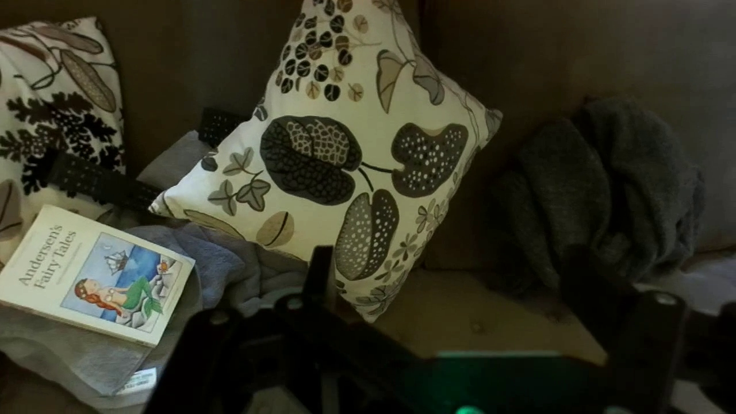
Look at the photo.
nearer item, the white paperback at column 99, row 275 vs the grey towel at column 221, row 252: the white paperback
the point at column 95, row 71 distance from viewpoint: 24.5 in
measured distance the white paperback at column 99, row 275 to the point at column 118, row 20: 15.3 in
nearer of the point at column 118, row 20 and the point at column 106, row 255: the point at column 106, row 255
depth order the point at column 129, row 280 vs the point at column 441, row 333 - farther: the point at column 441, row 333
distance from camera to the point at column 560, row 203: 29.2 in
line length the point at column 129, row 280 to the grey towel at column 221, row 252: 5.8 in
